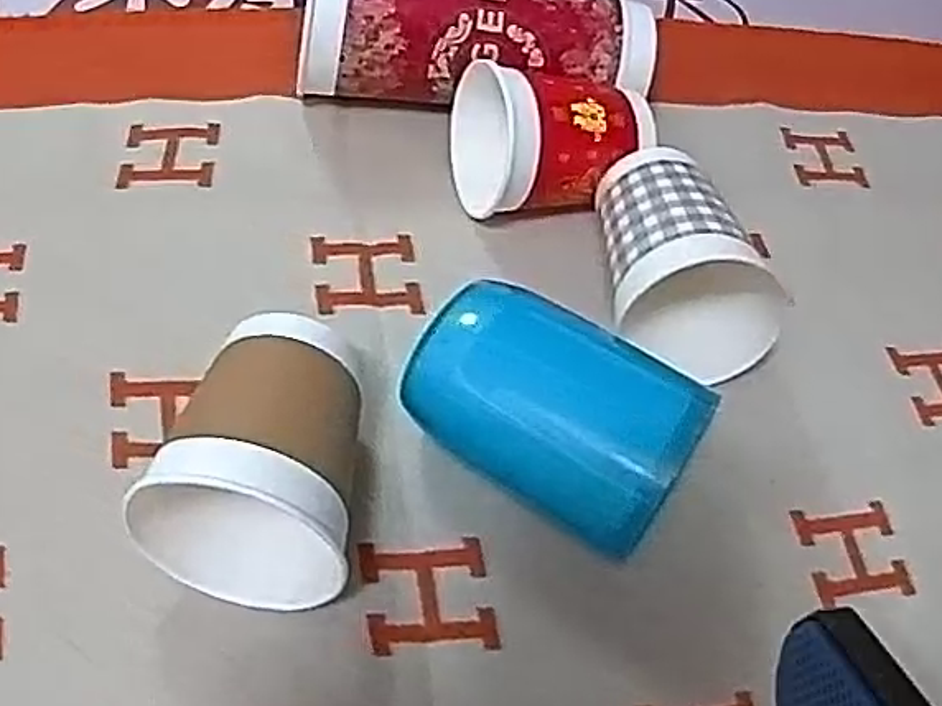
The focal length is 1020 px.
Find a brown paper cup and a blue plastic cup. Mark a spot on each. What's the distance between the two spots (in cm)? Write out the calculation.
Brown paper cup: pixel (254, 456), depth: about 31.6 cm
Blue plastic cup: pixel (550, 417), depth: about 34.5 cm
Gap in the image plane: about 10.0 cm
Depth gap = 34.5 - 31.6 = 2.9 cm
Total distance = sqrt(gap in the image plane^2 + depth gap^2) = sqrt(10.0^2 + 2.9^2) = 10.4 cm
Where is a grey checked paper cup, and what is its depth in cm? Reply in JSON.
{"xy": [685, 262], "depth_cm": 37.1}
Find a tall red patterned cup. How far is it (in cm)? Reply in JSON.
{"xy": [471, 30], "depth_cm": 46.7}
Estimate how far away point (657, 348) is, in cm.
42.0
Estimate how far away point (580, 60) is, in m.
0.475
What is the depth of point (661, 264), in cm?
37.8
